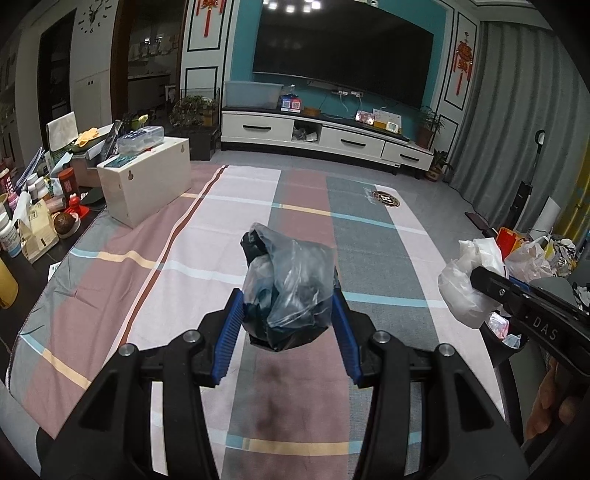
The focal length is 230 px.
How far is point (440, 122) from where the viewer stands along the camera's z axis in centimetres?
177.5

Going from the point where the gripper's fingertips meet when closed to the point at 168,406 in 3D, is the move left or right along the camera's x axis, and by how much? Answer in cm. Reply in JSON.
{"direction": "left", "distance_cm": 3.0}

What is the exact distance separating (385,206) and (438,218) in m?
1.343

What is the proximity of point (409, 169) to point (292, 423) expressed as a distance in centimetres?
249.8

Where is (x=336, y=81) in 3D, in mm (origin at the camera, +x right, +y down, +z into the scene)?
(455, -1401, 1659)

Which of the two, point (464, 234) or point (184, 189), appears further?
point (464, 234)

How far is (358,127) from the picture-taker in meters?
1.724

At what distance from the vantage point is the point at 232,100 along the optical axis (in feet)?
5.366

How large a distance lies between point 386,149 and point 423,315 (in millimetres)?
1931

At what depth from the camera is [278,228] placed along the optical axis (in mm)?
410

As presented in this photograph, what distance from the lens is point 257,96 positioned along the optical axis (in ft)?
5.297

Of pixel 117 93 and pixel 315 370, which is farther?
pixel 117 93

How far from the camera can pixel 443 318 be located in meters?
0.286

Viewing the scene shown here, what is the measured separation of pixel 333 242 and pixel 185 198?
0.320 meters

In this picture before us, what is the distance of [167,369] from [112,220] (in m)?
0.436

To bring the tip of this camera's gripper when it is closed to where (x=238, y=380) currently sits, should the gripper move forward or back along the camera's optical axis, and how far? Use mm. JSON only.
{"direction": "forward", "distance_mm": 72}

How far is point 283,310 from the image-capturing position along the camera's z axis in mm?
90

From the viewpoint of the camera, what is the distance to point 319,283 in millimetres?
101

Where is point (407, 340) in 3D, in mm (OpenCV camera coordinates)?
(168, 142, 256)

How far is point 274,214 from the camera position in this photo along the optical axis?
44.1 cm

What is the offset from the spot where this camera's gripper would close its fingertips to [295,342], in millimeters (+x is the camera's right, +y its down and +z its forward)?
(5, 17, -27)

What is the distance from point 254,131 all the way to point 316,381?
73.31 inches

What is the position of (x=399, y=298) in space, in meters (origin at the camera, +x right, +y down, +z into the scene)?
(0.179, 0.095, 0.314)

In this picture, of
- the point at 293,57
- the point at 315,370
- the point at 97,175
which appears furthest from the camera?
the point at 293,57

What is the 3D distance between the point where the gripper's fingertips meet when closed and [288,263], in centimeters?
3.6

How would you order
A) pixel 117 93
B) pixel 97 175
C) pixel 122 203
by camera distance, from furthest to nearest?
pixel 117 93
pixel 97 175
pixel 122 203

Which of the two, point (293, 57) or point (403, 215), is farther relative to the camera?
point (293, 57)
